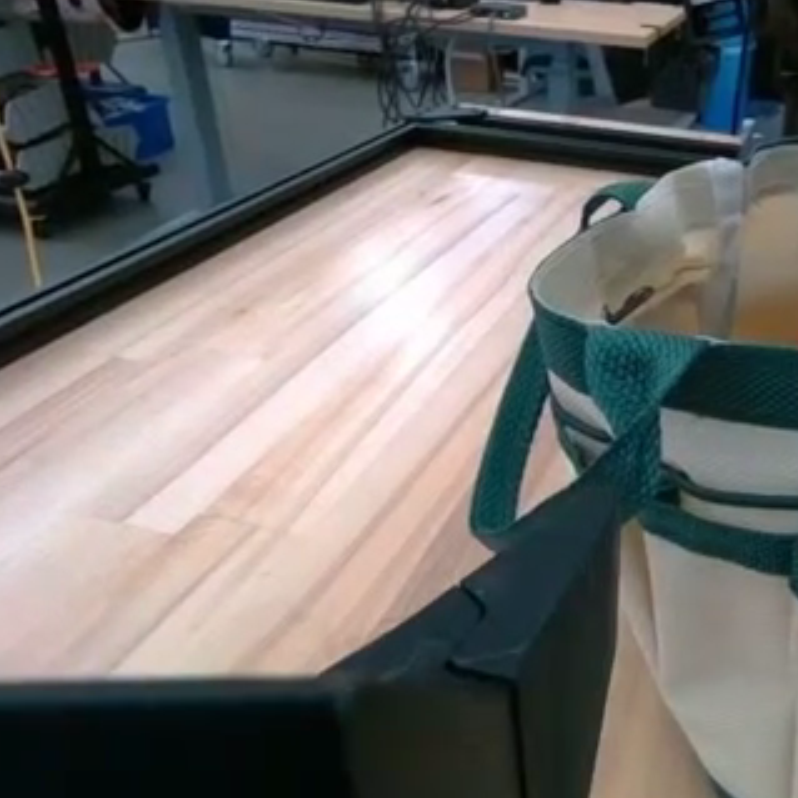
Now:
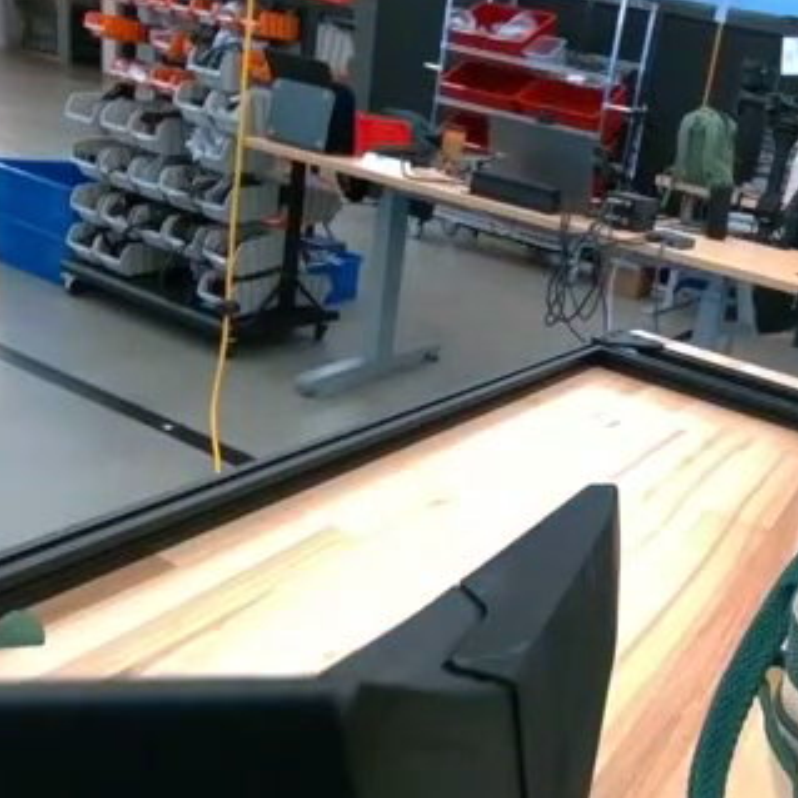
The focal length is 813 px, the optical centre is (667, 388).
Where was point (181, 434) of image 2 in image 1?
hidden
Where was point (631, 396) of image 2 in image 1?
[458, 170]
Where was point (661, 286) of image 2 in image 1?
[513, 74]
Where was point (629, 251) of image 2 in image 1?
[455, 32]
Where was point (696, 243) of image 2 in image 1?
[529, 10]
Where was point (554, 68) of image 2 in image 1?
out of view
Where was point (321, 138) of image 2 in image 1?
out of view
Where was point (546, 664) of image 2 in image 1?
on the gripper
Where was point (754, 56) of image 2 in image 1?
out of view
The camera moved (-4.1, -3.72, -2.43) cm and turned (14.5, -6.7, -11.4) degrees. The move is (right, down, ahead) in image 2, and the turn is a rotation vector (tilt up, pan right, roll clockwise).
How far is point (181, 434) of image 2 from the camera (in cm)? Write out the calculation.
Same point in image 1: hidden, so can't triangulate
Depth: about 229.2 cm
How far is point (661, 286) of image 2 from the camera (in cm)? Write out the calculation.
Same point in image 1: (513, 74)
Lens distortion: small
Without the rotation = (513, 74) rotated by (-14.5, 6.7, 11.4) degrees = (657, 282)
Parallax in x = 657 - 661 = -4 px, too small to triangulate
Depth: about 371.2 cm
